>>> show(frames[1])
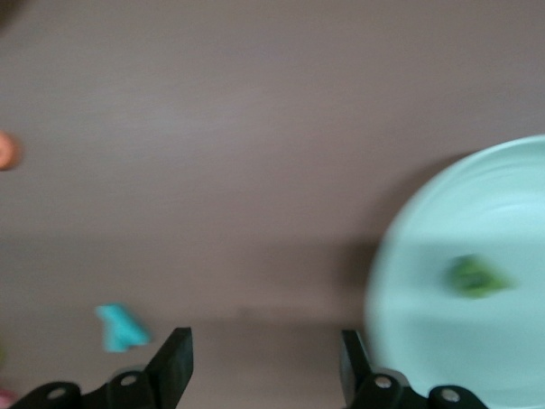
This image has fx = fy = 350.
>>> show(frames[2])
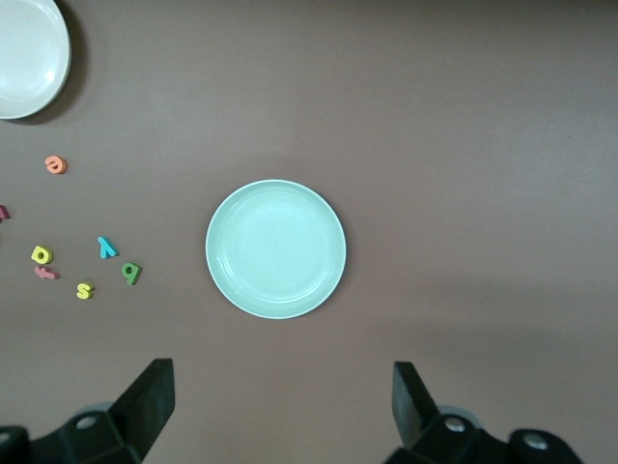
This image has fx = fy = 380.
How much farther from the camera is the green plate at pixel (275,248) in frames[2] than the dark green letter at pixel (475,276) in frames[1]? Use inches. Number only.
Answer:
12.8
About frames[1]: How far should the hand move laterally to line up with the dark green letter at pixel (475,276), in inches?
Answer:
5.1 to the right
